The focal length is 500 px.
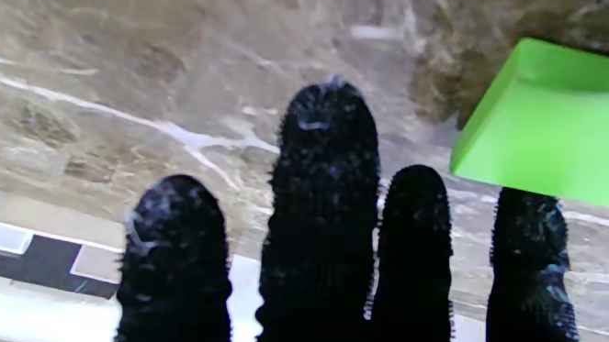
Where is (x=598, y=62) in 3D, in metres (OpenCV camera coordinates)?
(0.061, -0.023, 0.098)

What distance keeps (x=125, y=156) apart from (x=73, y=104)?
0.040 m

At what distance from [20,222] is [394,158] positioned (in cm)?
26.4

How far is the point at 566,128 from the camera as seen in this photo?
4.27 inches

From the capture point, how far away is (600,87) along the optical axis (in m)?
0.097

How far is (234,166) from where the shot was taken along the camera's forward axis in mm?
204

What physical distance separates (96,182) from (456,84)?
207 millimetres

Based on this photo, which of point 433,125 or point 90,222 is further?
point 90,222

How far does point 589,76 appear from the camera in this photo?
9.8 cm

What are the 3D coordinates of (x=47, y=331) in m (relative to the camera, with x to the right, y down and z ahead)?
(-0.151, 0.096, 0.316)

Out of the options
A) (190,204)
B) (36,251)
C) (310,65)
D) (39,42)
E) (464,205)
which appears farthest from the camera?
(36,251)

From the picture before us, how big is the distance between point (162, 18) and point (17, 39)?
54 millimetres

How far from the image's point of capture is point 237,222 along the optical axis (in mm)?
276

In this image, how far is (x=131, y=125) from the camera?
7.62 inches

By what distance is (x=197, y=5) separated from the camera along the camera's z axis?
0.124m

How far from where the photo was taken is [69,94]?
18.5 centimetres

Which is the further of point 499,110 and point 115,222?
point 115,222

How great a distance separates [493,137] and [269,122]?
7.4 cm

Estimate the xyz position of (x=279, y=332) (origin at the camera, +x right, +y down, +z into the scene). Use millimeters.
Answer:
(-4, 27, 84)

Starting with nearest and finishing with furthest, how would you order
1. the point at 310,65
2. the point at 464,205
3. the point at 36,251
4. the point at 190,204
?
the point at 190,204, the point at 310,65, the point at 464,205, the point at 36,251

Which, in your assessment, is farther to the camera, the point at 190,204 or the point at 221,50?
the point at 221,50

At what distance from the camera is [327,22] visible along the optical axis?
0.117 m

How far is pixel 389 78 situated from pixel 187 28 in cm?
5.2
